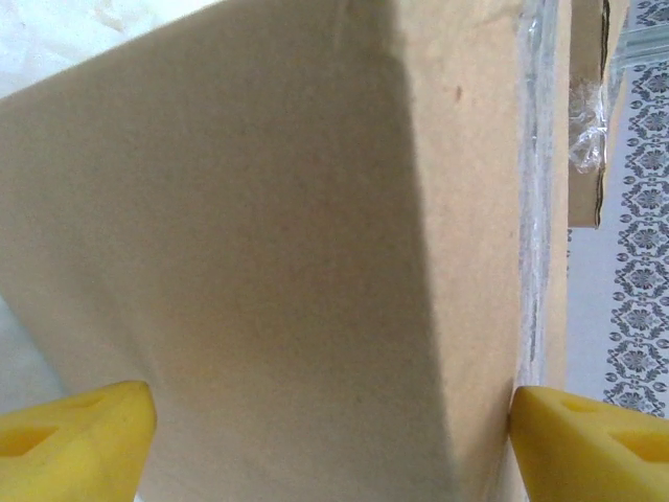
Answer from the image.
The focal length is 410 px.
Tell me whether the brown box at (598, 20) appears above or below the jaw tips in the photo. above
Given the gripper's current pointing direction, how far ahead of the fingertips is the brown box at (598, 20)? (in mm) 163 mm
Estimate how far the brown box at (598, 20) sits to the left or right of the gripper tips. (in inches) right by 5 in
